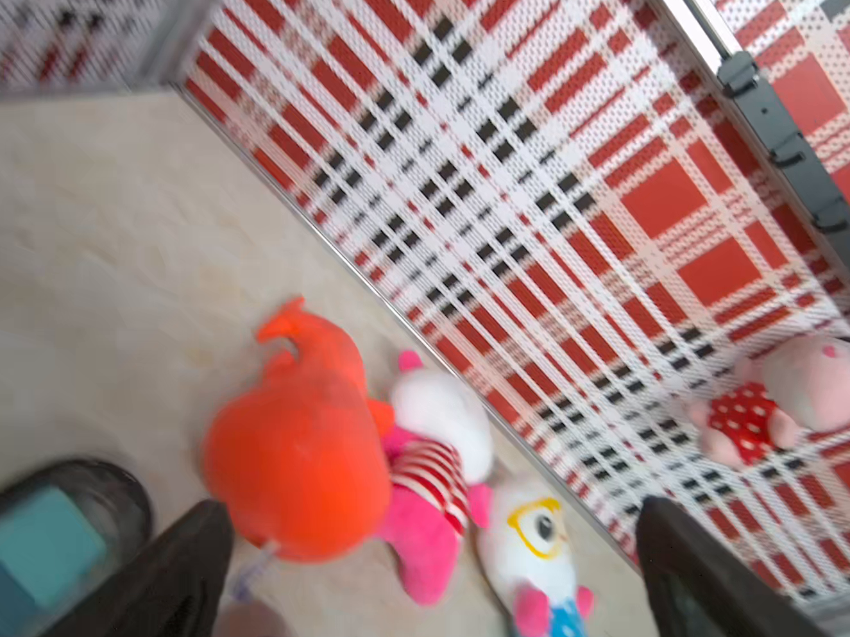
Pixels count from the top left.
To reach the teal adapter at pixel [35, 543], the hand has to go left.
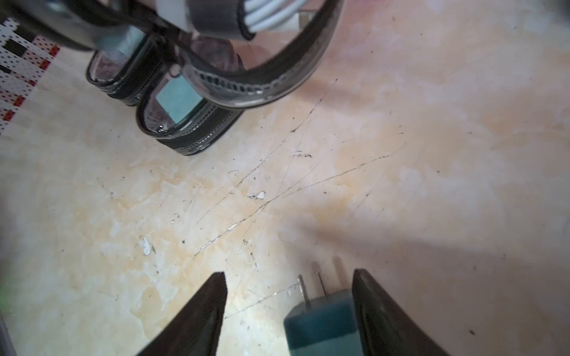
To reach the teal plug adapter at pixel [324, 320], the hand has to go right.
